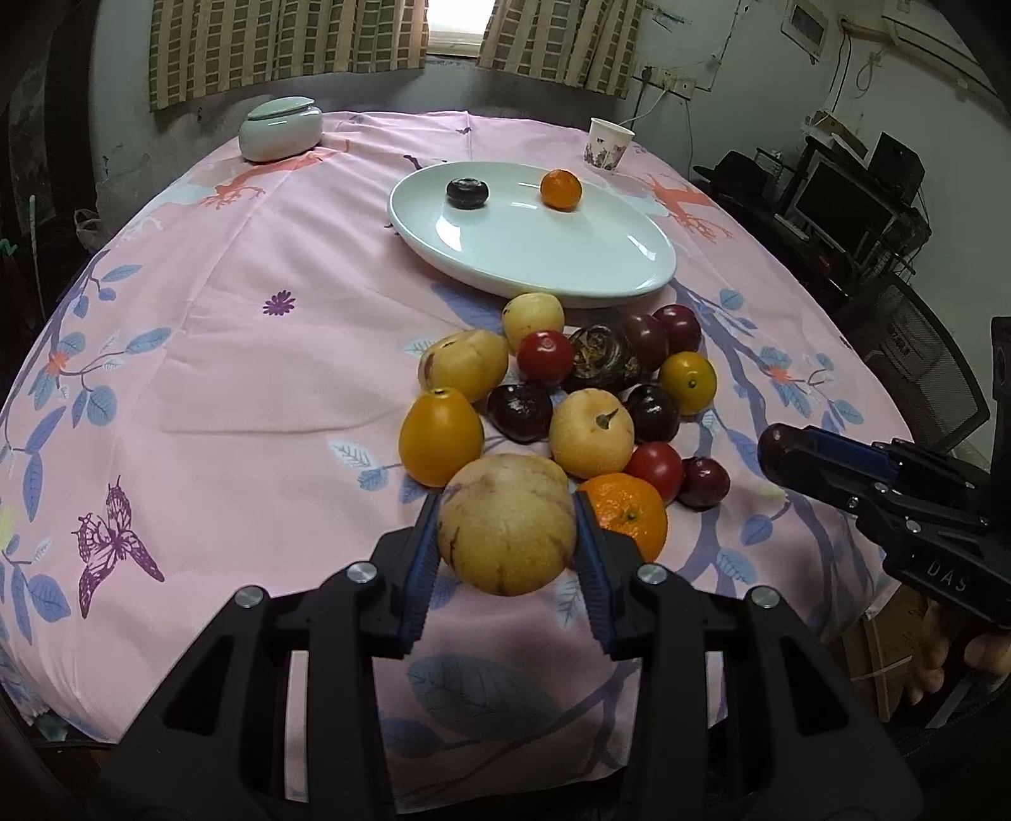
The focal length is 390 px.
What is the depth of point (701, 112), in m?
1.02
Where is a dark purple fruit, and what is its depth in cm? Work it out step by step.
Position in the image: (521, 412)
Endpoints: (488, 415), (552, 411)
Apparent span = √((552 − 488)² + (415 − 411)²) = 64 px
Actual span ≈ 3.1 cm
Distance from the camera = focal length × actual span ÷ apparent span = 390 × 3.1 ÷ 64 = 18.9 cm
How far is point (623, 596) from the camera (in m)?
0.07
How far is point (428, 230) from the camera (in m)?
0.30
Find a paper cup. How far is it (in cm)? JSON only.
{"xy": [608, 141], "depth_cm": 47.8}
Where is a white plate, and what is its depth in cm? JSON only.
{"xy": [594, 254], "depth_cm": 33.1}
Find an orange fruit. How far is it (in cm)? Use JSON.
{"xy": [626, 503], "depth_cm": 14.3}
